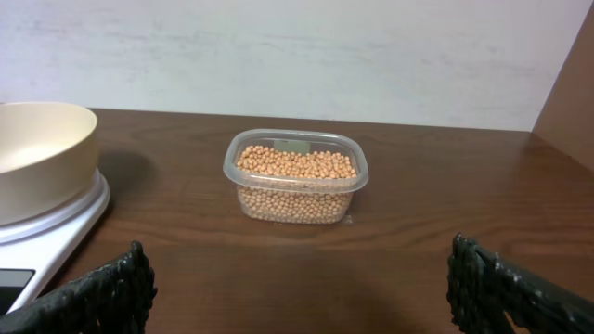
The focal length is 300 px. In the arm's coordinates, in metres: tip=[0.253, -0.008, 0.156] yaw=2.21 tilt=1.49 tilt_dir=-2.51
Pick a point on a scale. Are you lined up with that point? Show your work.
Scale: pixel (40, 239)
Going straight down, the gripper lands: below the image
Offset right in the image: about -0.229 m
Offset up in the image: about 0.141 m
Image right, in the arm's axes = (cos(yaw), sin(yaw)) = (cos(2.21), sin(2.21)) = (-0.597, 0.803)
Image up, in the arm's axes = (-sin(yaw), cos(yaw)) = (-0.803, -0.597)
Move = offset right * image right + offset up * image up = -0.229 * (-0.597, 0.803) + 0.141 * (-0.803, -0.597) = (0.023, -0.268) m
New position = tip + move = (0.253, -0.008) + (0.023, -0.268) = (0.276, -0.276) m
Distance to move = sqrt(0.023^2 + (-0.268)^2) = 0.269 m
Lined up (within 0.02 m)? 0.269 >= 0.02, so no
